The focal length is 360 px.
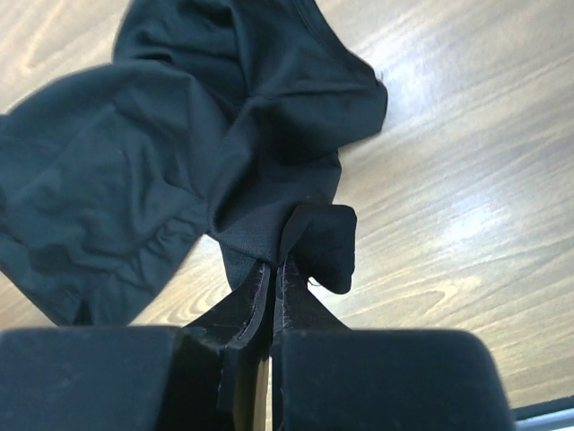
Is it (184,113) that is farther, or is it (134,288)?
(134,288)

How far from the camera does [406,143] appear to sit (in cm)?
26.3

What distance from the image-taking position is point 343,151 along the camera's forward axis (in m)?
0.276

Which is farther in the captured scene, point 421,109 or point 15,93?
point 15,93

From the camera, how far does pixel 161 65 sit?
282 millimetres

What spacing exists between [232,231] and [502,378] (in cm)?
27.0

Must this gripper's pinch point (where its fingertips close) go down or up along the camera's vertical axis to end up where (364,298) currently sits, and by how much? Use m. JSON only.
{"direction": "down", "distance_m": 0.049}

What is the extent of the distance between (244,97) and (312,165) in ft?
0.257

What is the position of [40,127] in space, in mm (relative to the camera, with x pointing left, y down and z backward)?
(229, -84, -324)

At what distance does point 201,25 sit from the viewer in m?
0.273

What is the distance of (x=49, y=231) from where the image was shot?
0.354 meters

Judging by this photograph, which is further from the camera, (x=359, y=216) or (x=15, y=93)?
(x=15, y=93)

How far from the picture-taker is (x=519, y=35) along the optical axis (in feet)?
0.752

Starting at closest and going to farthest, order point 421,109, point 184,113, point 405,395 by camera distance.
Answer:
point 405,395 < point 421,109 < point 184,113

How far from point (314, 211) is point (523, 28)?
0.195 m

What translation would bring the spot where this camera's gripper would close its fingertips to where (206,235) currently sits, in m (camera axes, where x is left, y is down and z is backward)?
(0.070, -0.003, -0.176)

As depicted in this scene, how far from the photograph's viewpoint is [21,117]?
0.323 metres

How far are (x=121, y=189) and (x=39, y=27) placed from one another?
0.534 feet

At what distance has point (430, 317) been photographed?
0.947 ft

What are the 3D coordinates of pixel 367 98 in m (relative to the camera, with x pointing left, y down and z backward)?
(-0.057, -0.086, -0.255)

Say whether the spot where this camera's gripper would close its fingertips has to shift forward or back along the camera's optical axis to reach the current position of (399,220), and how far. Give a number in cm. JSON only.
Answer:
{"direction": "forward", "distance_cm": 12.8}

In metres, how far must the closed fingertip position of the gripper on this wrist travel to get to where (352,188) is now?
0.149

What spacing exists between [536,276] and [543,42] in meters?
0.161

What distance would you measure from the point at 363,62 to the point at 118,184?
23.9cm

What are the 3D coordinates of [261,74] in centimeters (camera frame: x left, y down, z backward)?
(2.1, -11.0, -27.0)

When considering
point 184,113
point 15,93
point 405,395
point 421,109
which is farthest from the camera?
point 15,93

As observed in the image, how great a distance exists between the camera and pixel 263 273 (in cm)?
12.0
